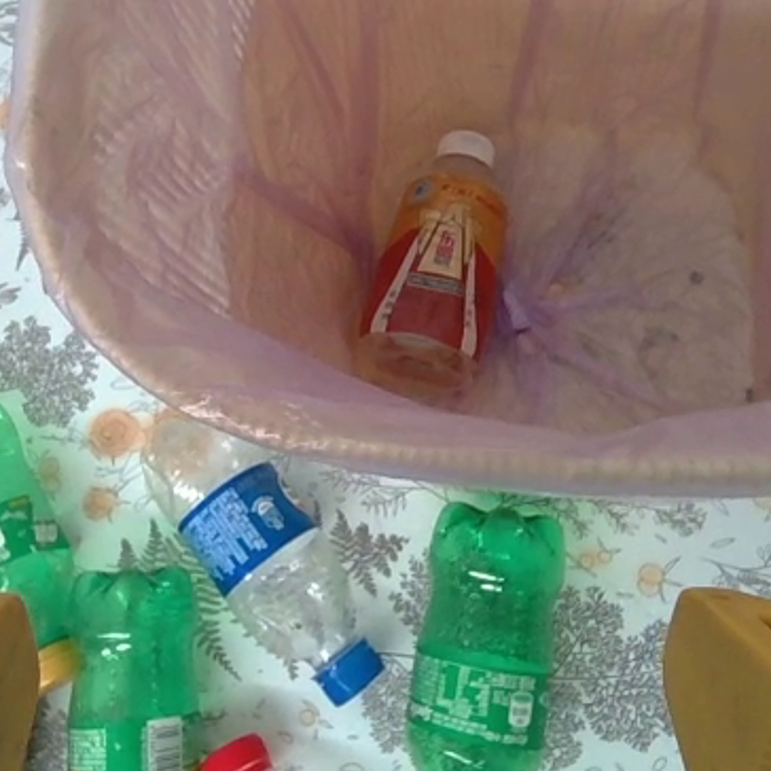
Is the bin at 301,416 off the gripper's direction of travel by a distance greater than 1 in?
no

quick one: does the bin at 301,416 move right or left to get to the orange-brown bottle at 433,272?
right

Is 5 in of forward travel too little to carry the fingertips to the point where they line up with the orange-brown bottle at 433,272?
yes

